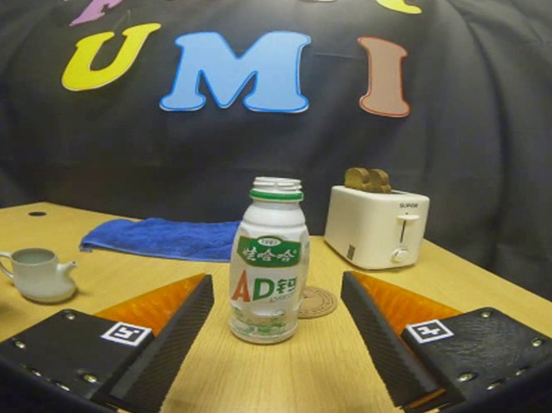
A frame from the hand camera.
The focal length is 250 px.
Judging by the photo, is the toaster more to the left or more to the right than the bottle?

Right.

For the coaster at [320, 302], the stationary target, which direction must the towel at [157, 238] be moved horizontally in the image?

Right.

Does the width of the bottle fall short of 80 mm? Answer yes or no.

Yes.

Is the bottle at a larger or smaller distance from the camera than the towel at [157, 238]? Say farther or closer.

Closer.

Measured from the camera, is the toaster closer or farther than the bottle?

Farther.

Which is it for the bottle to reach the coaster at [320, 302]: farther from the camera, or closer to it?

Farther.

